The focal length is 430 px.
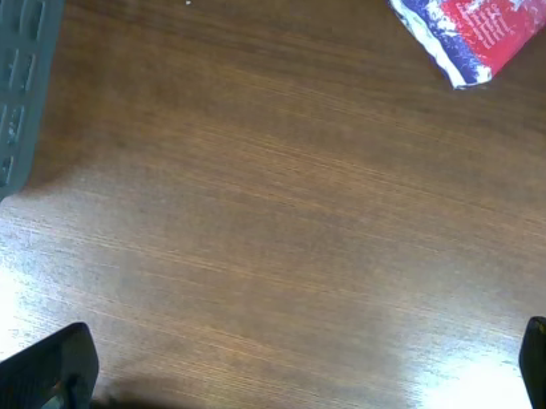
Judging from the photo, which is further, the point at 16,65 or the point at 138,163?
the point at 138,163

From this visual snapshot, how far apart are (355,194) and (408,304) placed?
107mm

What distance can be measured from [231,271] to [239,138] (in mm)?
112

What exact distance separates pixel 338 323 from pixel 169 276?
149 mm

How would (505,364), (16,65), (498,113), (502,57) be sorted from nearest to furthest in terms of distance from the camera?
(502,57)
(16,65)
(498,113)
(505,364)

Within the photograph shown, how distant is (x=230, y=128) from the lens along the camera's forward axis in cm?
35.5

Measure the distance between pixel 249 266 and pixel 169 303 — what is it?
0.08 m

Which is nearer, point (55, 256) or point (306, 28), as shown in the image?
point (306, 28)

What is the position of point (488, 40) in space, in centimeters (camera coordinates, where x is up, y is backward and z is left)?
(11.2, -27.8, -14.7)

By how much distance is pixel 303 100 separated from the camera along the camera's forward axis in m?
0.35

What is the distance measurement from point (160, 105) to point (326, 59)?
0.14 m

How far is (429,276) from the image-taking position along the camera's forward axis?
0.36 m

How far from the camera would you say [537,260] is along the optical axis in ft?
1.15

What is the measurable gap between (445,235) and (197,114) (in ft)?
0.75

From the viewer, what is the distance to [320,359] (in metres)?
0.38

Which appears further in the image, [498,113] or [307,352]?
[307,352]

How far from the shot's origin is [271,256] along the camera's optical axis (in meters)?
0.37

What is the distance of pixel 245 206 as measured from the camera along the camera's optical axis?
363 millimetres

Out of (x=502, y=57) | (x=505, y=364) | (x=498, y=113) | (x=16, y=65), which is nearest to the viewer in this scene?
(x=502, y=57)

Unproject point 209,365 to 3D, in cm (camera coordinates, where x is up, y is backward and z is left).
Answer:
(-14.0, -38.4, 5.4)

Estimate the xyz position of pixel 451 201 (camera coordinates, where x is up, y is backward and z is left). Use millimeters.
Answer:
(3, -350, -150)

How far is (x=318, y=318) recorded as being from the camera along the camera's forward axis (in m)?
0.37

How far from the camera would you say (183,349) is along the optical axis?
1.257 feet
